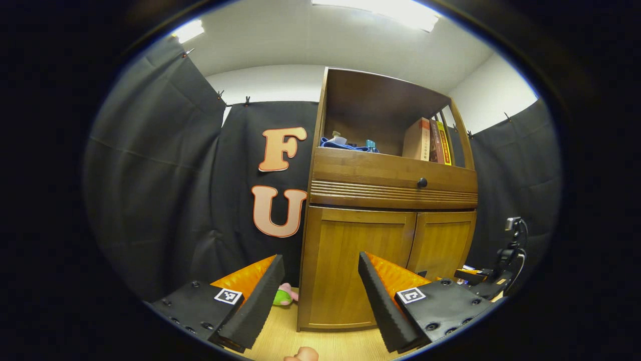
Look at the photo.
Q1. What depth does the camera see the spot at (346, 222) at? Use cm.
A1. 34.2 cm.

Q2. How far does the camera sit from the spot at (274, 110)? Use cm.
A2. 97.8 cm.

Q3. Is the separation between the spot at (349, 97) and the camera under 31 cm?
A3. No.

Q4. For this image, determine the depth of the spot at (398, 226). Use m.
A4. 0.340 m.

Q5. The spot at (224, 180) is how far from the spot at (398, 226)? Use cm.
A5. 91.1 cm.

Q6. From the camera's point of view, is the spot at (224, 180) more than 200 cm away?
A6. No.

